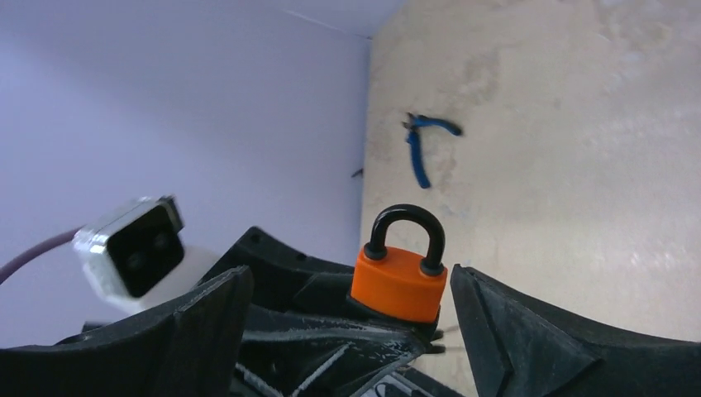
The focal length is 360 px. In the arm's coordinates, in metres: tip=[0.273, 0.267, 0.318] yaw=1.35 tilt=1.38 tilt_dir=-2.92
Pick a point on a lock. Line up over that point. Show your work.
Lock: pixel (400, 277)
Spot straight below the gripper: (421, 269)
Offset right in the picture ≈ 0.000 m
Offset up in the picture ≈ -0.004 m
Picture right, in the arm's axes = (cos(yaw), sin(yaw)) = (cos(1.35), sin(1.35)) = (0.219, 0.976)
Picture up, in the arm's axes = (-sin(yaw), cos(yaw)) = (-0.976, 0.219)
Move = offset right × picture right + offset up × picture up = 0.000 × (0.219, 0.976) + (-0.004) × (-0.976, 0.219) = (0.004, -0.001) m
Goal = tip + move = (0.273, 0.267) + (0.004, -0.001) = (0.277, 0.266) m
Length of the move = √(0.004² + (-0.001)²) = 0.004 m
Already lined up (within 0.02 m)? 0.004 < 0.02, so yes
